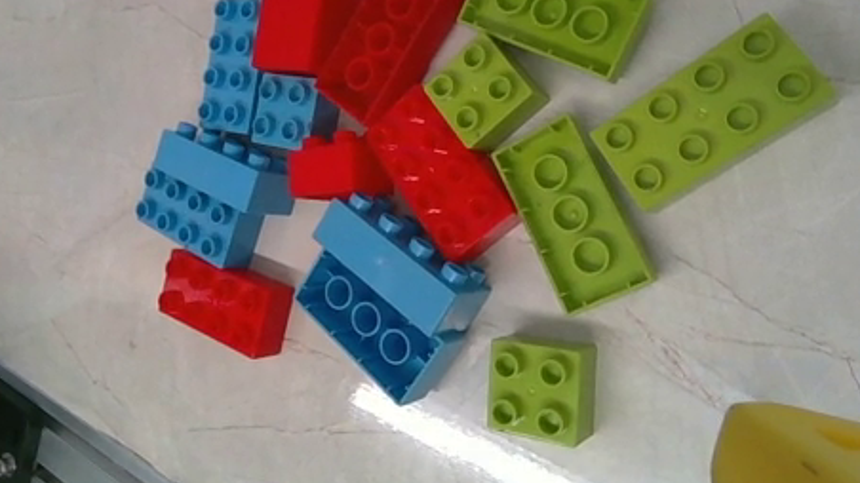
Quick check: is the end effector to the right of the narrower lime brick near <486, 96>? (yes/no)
no

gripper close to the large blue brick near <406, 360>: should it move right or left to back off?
left

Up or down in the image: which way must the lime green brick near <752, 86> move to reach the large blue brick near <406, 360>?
down

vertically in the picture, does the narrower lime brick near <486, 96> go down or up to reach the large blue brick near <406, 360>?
down

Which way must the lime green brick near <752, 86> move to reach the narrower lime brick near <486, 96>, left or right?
left

